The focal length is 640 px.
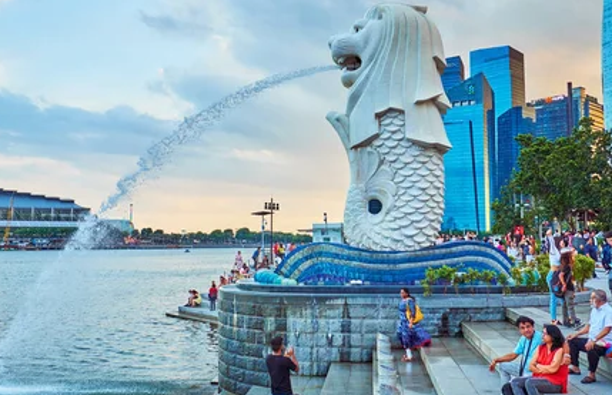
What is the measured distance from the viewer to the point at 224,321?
13.4 metres

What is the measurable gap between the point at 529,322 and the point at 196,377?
12.0 metres

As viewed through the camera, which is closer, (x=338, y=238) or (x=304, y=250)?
(x=304, y=250)

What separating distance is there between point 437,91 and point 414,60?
39.8 inches

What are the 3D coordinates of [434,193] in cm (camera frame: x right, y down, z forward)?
(322, -11, 1621)

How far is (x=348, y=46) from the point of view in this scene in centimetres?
1728

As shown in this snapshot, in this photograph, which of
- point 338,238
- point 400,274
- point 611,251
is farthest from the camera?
point 338,238

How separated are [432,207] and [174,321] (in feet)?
56.4

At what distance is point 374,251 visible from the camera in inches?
566

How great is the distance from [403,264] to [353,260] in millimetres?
1099

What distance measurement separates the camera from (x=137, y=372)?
699 inches

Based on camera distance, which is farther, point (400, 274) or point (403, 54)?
point (403, 54)

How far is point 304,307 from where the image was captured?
12.2m

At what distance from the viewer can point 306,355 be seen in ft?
39.7

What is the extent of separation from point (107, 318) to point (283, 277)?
1918cm

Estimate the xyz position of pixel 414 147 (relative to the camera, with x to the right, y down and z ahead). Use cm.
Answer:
(272, -125, 1620)

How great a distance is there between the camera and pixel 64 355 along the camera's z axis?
2030 cm

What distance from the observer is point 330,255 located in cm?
1450

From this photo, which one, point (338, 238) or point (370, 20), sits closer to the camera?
point (370, 20)

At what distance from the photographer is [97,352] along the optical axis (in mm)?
20935

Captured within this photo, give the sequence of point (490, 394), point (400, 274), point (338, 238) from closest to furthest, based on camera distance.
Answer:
1. point (490, 394)
2. point (400, 274)
3. point (338, 238)

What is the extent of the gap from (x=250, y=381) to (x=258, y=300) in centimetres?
161

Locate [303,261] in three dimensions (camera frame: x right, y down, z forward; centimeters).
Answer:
(-7, 147, 1459)
